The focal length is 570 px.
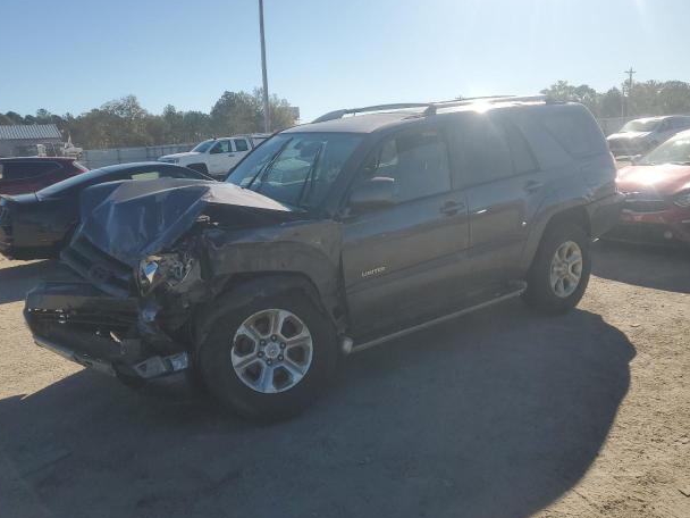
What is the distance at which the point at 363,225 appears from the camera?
12.9 ft

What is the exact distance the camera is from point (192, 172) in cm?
804

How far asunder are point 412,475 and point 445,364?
151cm

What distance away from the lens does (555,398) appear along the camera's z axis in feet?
12.6

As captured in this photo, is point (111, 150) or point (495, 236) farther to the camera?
point (111, 150)

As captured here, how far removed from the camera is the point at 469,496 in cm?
285

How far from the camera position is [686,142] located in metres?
8.43

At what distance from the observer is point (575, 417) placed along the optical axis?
11.7 ft

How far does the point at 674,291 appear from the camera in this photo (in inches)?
232

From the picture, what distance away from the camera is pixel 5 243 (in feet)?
26.2

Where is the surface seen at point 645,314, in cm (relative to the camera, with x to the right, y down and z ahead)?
(283, 52, 533)

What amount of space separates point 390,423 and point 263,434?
2.64 feet

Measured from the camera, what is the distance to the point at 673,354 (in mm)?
4407

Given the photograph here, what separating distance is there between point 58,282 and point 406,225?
2.51 m

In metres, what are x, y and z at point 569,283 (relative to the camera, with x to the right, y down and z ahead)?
(2.14, 0.23, 5.41)

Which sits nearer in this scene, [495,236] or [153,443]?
[153,443]

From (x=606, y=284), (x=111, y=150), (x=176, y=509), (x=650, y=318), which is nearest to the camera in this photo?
(x=176, y=509)

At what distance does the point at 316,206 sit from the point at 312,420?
1457 millimetres

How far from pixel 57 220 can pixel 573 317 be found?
6896mm

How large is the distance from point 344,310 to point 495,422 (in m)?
1.22

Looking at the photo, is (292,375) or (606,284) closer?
(292,375)

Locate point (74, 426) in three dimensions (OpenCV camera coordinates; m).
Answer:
(-1.81, 1.12, 3.79)

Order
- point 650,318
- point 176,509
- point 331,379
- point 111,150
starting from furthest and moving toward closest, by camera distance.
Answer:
point 111,150 > point 650,318 > point 331,379 > point 176,509
